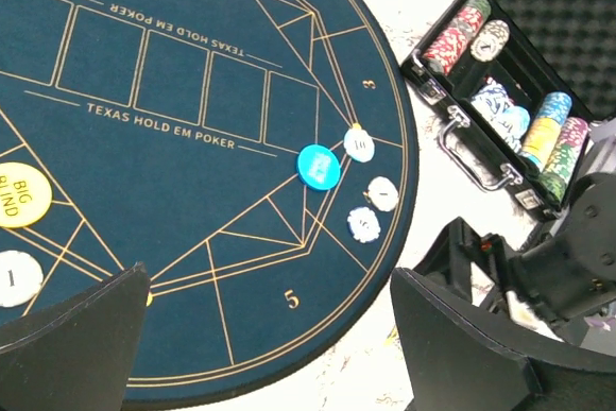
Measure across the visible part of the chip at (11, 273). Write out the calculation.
Physical size ≈ 4.1 cm
Edge pixels: (11, 251), (11, 307)
Size in pixels = 307 - 251 = 56 px
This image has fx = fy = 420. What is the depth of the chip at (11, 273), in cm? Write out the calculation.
Distance from the camera = focal length · physical size / size in pixels = 420 · 4.1 / 56 = 30.7 cm
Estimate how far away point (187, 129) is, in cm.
38.9
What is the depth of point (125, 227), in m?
0.343
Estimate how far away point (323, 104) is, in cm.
46.7
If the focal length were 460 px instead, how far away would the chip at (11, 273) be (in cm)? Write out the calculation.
Distance from the camera = focal length · physical size / size in pixels = 460 · 4.1 / 56 = 33.7 cm
